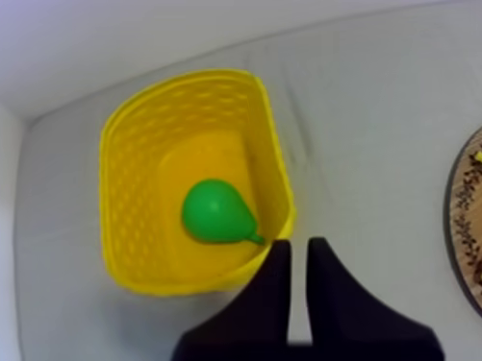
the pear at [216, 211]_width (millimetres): 75
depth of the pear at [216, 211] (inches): 15.1
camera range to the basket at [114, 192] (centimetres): 37.3
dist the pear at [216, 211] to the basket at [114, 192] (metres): 0.117
